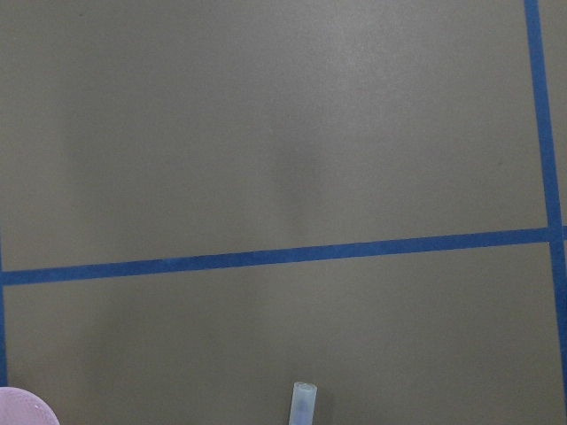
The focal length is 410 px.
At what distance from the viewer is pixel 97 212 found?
0.953 ft

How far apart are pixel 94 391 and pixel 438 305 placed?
9.73 inches

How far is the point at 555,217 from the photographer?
28.4 cm

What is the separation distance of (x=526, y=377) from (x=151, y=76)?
1.104 feet

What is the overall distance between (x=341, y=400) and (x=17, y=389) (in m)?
0.226

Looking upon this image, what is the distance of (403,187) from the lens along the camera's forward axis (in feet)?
0.942

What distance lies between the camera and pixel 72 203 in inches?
11.46

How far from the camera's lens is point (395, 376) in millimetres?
281

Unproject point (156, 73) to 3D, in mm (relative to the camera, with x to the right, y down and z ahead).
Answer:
(-92, -99, 294)

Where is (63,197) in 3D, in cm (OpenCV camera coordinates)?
(-15.7, -0.9, 29.1)

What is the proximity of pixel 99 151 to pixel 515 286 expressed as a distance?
30.7 cm

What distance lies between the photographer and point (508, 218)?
28.5cm

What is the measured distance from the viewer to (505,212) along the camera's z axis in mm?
285

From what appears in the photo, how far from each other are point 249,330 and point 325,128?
0.152 m

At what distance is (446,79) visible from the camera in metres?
0.290

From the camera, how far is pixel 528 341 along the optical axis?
281mm

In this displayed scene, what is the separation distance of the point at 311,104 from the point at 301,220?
0.083 m

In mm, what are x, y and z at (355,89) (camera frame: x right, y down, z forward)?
(51, -86, 291)
